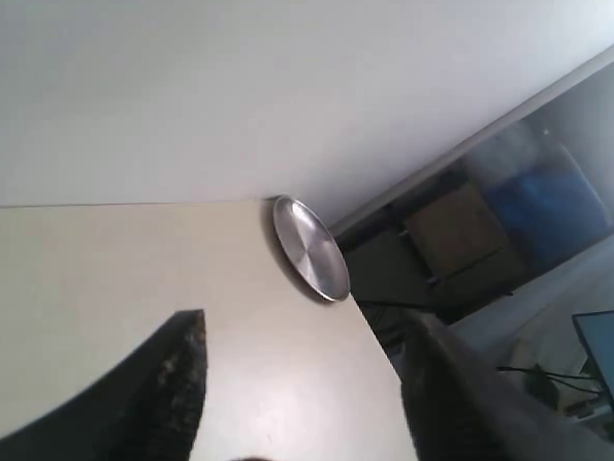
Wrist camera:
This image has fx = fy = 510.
Estimate how far from the lens point [569, 155] is. Give it in cm. Tell me briefly. Answer: Looking through the camera, point [569, 155] is about 351.7cm away.
Straight-line distance, point [194, 346] to point [449, 113] in cm? Tell me briefly. Answer: The distance from point [194, 346] to point [449, 113] is 102.5cm.
Pick the nearer of point [123, 156] and point [542, 70]. Tell me briefly. Answer: The nearer to the camera, of point [123, 156] and point [542, 70], is point [123, 156].
